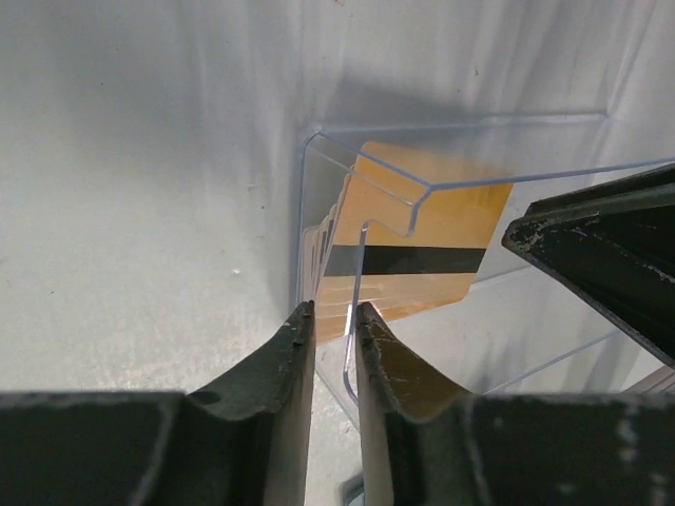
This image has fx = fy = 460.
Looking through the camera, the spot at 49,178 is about 12.1 centimetres away.
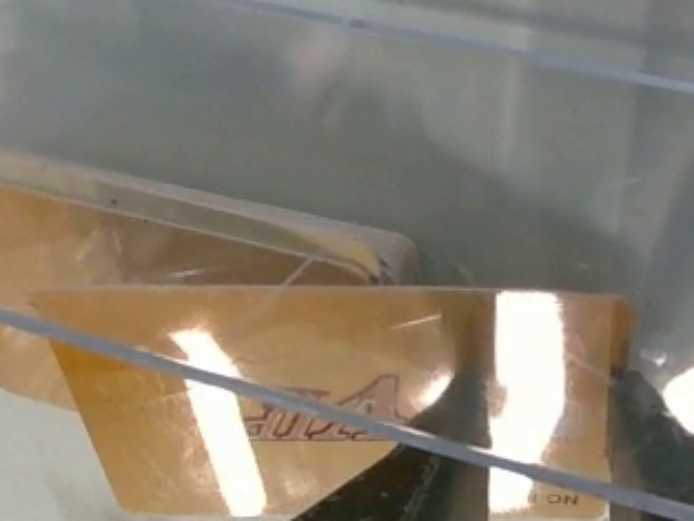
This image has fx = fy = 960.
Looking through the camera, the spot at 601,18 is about 11.2 centimetres away.
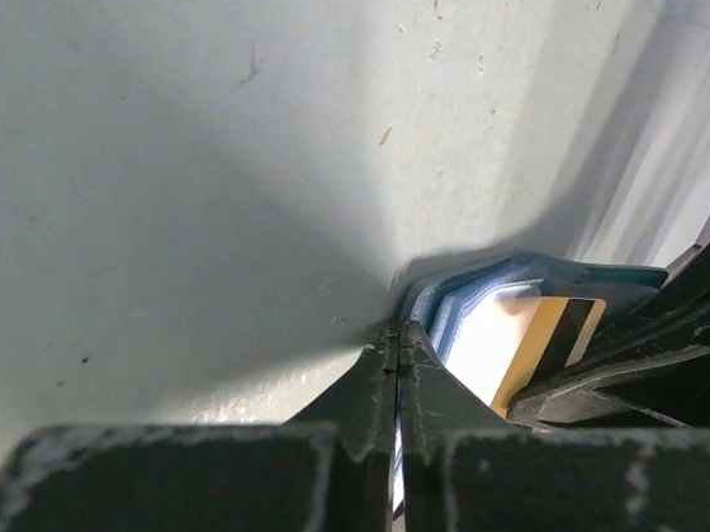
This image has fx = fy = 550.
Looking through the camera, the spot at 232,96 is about 8.2 centimetres away.
